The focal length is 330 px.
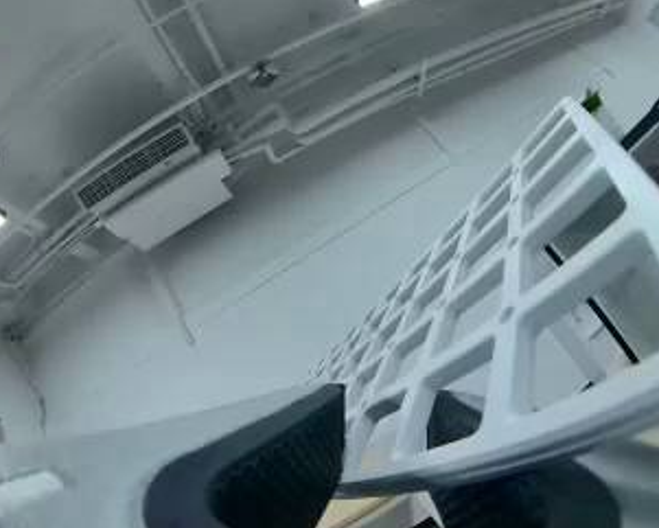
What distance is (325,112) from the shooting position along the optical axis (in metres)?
2.305

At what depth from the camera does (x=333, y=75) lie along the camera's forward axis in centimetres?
252.3

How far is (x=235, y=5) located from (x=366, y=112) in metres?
1.305

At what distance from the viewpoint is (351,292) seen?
249.2 centimetres

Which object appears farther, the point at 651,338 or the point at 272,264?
the point at 272,264

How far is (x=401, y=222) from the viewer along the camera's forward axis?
2.595 meters

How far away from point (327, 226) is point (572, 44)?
376.1cm

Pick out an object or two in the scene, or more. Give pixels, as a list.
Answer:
- shelf [572,268]

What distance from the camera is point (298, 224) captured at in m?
2.721

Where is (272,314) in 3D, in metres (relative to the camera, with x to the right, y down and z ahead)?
(-0.433, 0.381, 2.541)

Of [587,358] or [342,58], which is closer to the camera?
[587,358]

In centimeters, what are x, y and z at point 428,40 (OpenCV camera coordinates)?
(84.6, -205.4, 254.2)

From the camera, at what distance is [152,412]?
2.462 m

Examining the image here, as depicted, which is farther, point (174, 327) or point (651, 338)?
point (174, 327)

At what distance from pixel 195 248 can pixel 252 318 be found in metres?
0.810

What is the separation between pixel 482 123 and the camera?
2.727 meters

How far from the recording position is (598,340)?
177.1cm

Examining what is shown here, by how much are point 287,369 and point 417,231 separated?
1438 millimetres
